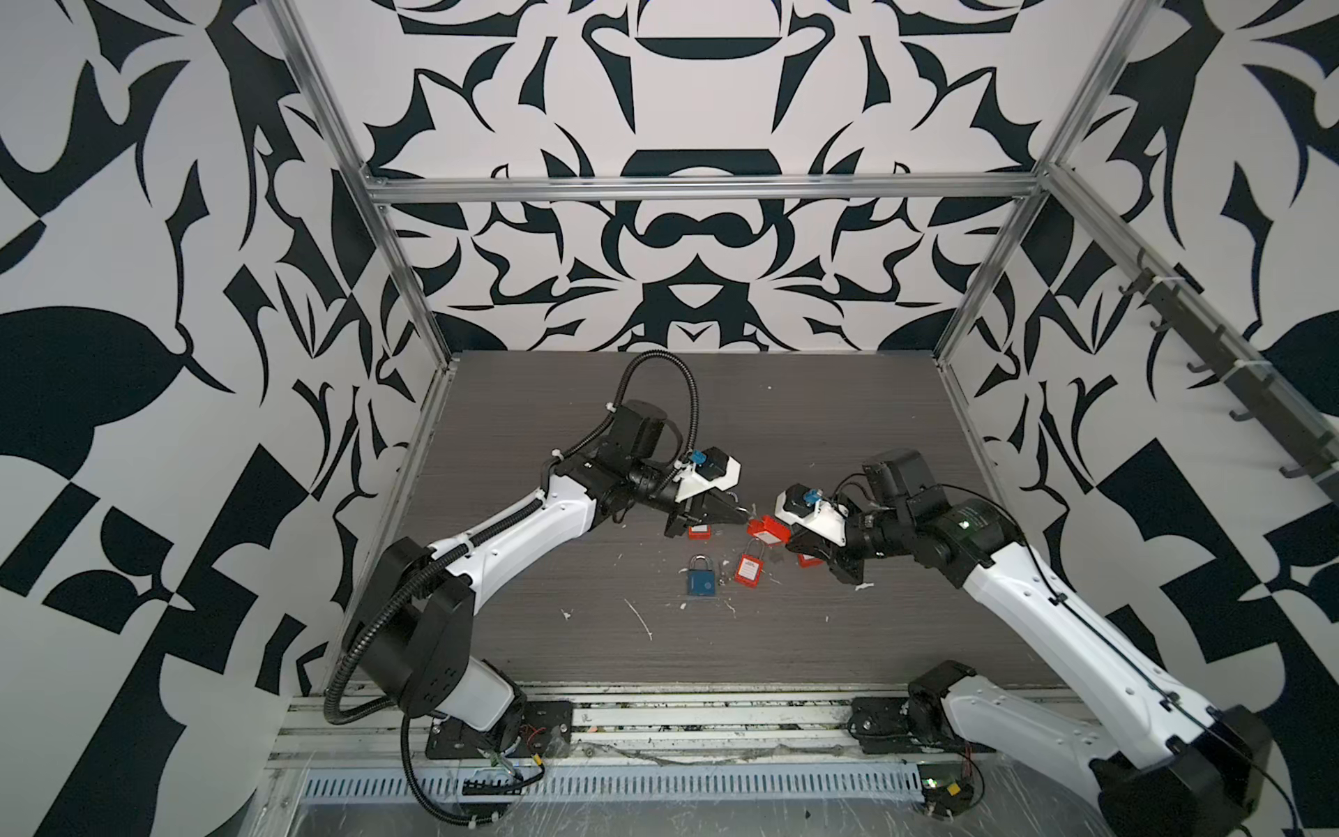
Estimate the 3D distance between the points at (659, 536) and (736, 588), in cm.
16.3
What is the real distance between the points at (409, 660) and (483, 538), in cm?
10.9
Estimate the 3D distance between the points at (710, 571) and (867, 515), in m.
0.34
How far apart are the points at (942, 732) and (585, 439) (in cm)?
57.8
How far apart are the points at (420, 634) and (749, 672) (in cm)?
54.1
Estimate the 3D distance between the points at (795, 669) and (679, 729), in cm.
19.6
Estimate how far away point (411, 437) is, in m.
1.16
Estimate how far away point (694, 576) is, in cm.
89.6
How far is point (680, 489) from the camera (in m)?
0.69
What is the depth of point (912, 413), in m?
1.14
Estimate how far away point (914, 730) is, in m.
0.72
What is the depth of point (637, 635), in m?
0.84
